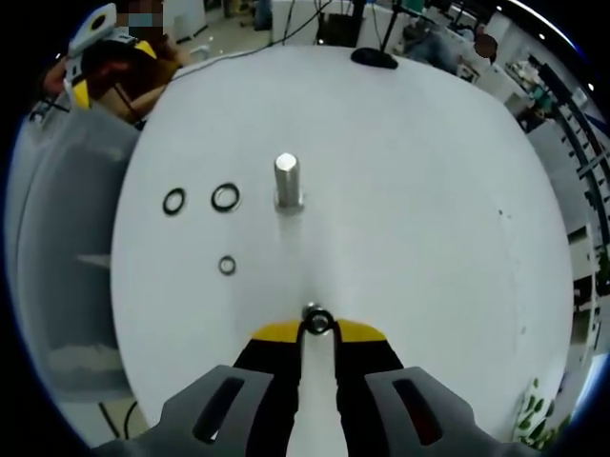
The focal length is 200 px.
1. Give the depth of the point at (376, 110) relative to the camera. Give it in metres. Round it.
Depth: 0.26 m.
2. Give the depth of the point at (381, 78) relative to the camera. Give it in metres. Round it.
Depth: 0.30 m.
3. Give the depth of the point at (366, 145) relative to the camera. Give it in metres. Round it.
Depth: 0.23 m.
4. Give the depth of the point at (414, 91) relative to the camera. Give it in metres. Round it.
Depth: 0.29 m.
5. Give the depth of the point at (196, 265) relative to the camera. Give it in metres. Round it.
Depth: 0.18 m.
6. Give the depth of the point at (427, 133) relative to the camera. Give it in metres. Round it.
Depth: 0.25 m.
